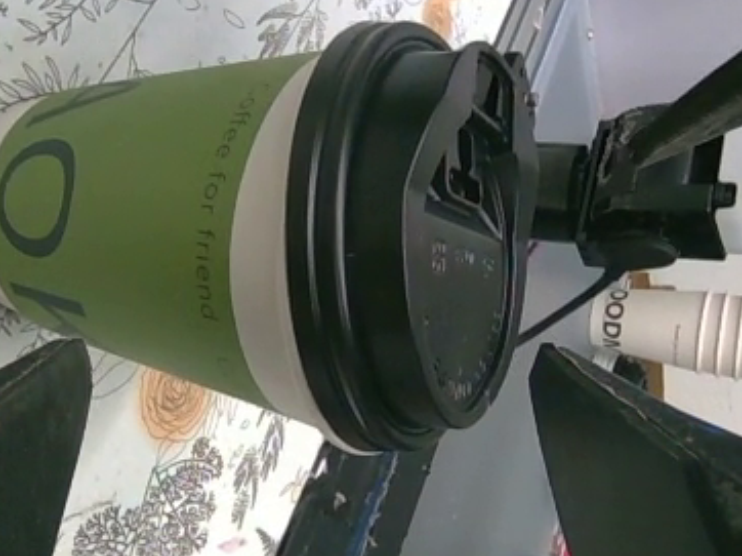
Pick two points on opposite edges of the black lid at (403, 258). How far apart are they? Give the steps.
True span ≈ 8.2 cm
Edge pixels: (382, 449), (429, 31)
Span in pixels = sqrt((429 - 382)^2 + (449 - 31)^2) = 421 px
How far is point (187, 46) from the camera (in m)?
0.27
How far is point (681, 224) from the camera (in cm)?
42.3
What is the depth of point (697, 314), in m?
0.79
